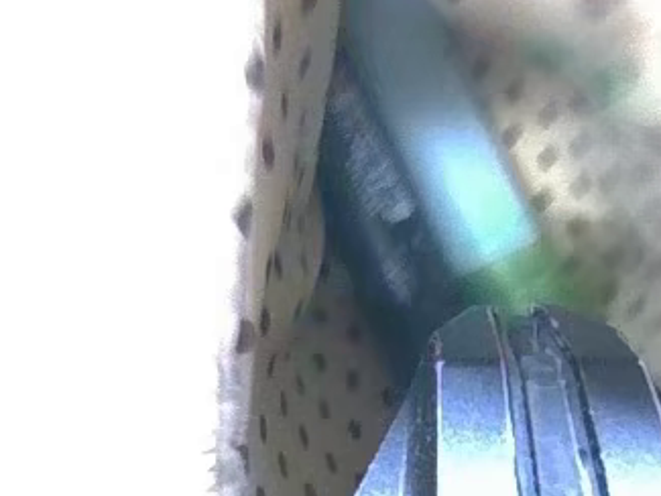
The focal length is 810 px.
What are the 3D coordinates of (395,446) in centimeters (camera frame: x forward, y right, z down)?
(6.0, 0.5, 1.5)

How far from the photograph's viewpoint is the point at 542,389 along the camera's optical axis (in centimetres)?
6.3

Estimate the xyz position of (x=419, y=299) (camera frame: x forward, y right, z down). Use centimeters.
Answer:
(10.5, 1.2, 0.7)

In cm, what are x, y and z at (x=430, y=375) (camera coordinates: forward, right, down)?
(6.3, 0.8, 1.0)

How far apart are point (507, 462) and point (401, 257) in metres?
0.05

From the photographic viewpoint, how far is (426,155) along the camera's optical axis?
10.7cm

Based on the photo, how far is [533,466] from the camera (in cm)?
6.0

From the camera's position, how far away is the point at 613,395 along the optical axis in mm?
62

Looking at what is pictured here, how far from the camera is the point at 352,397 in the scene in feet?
0.34

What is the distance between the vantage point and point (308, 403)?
0.09 metres

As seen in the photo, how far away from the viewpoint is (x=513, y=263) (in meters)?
0.10

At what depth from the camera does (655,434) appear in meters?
0.06

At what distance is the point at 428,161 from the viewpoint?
0.350 ft
